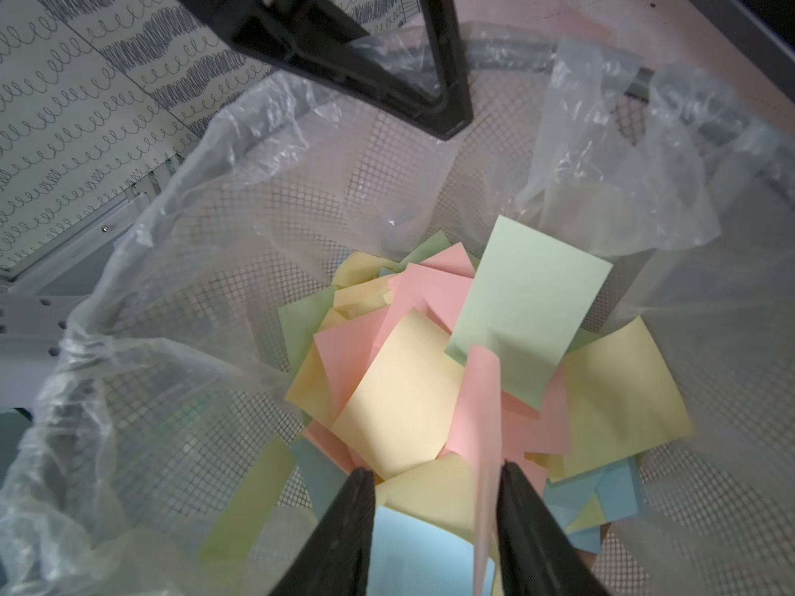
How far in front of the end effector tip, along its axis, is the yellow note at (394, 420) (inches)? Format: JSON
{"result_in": 3.1}
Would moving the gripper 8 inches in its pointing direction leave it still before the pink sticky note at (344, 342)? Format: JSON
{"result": false}
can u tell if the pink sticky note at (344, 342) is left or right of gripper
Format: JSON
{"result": "left"}
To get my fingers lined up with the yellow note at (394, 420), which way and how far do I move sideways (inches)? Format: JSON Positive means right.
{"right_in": -0.9}
